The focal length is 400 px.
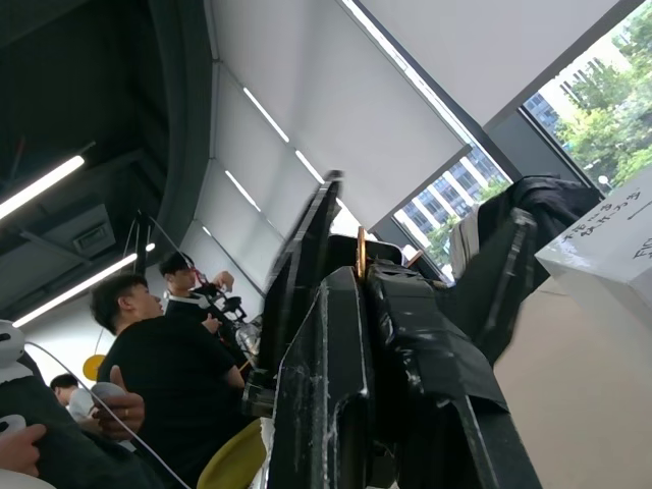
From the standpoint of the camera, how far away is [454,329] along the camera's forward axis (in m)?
0.067

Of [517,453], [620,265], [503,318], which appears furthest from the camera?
[620,265]

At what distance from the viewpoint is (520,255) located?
0.311ft

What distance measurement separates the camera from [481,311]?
99 millimetres

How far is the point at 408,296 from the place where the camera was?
0.074 m

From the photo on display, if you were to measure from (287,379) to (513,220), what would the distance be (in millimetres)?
72

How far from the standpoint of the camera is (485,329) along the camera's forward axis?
9.8cm

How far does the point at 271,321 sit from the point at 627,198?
250 mm

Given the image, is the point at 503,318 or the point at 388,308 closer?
the point at 388,308

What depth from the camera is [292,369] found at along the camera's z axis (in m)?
0.064

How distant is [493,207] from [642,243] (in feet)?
2.644

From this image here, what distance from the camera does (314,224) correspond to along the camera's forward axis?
121 mm

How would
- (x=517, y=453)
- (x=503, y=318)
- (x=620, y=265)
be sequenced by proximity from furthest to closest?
(x=620, y=265) > (x=503, y=318) > (x=517, y=453)

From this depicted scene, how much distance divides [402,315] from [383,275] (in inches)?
0.58

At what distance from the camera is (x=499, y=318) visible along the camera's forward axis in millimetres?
98

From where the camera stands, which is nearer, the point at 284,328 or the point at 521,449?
the point at 521,449

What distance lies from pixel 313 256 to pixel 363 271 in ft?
0.100

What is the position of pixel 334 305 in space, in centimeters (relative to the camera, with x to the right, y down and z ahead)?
(0.3, 1.1, 7.3)

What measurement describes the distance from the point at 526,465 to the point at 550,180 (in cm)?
98.7

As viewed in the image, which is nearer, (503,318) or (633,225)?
(503,318)

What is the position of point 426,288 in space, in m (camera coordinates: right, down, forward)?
(0.020, 0.008, 0.076)

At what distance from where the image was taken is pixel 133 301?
3.927 ft

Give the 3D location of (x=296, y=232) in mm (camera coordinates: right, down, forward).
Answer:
(-6, -3, 118)
